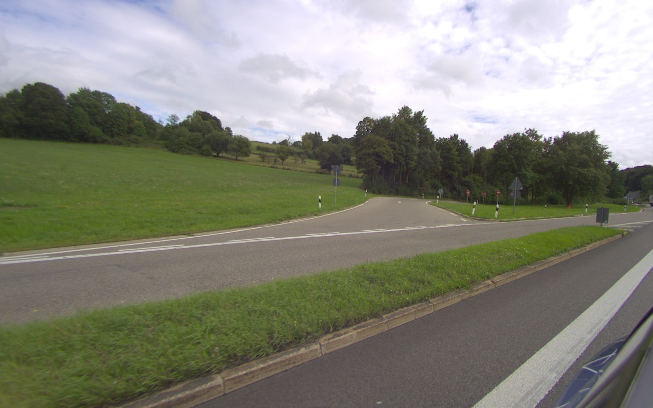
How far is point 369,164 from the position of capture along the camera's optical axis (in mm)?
60423

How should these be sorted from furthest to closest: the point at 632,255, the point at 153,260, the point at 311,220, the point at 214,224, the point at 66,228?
the point at 311,220 > the point at 214,224 > the point at 66,228 > the point at 632,255 > the point at 153,260

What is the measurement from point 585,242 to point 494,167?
64.8m

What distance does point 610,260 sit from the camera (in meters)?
8.56

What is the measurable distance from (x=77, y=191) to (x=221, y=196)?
8.65 metres

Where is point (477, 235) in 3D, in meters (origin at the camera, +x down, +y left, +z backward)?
(1.36, -6.15, -13.35)

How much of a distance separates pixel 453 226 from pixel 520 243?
25.6 ft

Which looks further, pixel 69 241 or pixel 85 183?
pixel 85 183

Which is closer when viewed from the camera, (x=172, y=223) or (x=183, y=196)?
(x=172, y=223)

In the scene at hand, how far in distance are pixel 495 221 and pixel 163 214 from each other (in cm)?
1945

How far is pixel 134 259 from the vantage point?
739 centimetres

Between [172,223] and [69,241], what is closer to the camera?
[69,241]

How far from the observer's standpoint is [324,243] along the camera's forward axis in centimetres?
1030

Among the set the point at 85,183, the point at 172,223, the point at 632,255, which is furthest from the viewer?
the point at 85,183

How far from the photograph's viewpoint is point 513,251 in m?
8.21

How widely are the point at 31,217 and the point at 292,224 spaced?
9.53 metres

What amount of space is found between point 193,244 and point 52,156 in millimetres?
77421

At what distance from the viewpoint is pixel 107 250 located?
28.0 ft

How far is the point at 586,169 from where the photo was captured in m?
63.6

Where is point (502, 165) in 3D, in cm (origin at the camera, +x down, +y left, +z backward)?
(-678, -3712, -6942)

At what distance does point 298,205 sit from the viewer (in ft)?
82.9

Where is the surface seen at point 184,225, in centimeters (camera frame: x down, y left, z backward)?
(96, 532, -1301)

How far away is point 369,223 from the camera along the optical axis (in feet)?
55.1
